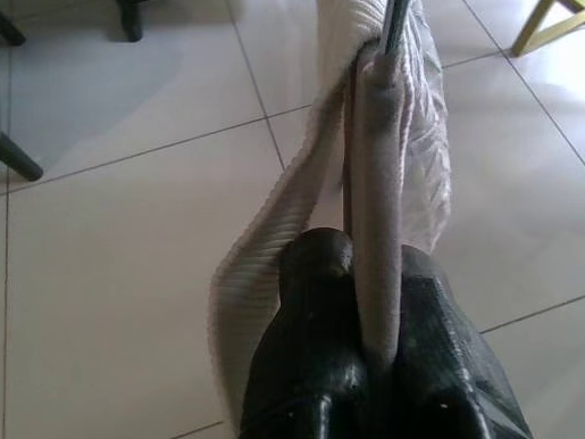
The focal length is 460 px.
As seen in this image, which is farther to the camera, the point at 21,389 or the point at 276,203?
the point at 21,389

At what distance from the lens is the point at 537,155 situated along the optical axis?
0.862m

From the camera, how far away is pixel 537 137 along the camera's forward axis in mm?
879

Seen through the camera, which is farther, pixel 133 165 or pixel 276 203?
pixel 133 165

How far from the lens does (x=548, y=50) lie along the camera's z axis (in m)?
0.976

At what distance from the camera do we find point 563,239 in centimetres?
79.5

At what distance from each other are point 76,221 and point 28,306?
169 millimetres

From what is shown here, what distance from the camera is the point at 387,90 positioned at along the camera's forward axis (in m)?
0.066

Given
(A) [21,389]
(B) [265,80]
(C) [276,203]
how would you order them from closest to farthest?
(C) [276,203] < (A) [21,389] < (B) [265,80]

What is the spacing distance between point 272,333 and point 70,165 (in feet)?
3.243

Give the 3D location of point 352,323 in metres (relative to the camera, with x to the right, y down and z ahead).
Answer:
(0.008, 0.014, 0.060)

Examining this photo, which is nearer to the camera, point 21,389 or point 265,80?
point 21,389

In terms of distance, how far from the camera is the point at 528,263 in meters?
0.784

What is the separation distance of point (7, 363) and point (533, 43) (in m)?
1.206

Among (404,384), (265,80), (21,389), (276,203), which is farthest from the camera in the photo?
(265,80)

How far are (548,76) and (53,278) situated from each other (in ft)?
3.486

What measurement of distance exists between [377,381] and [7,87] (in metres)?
1.232

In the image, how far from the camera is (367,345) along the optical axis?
0.059 meters

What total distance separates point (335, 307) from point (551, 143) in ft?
3.169

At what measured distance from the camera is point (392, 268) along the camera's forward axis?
60 millimetres

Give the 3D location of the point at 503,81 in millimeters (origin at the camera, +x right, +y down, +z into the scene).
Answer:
(451, -294, 946)

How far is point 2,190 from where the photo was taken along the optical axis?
0.933 metres

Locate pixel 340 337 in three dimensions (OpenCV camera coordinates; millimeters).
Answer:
(6, 15, 58)
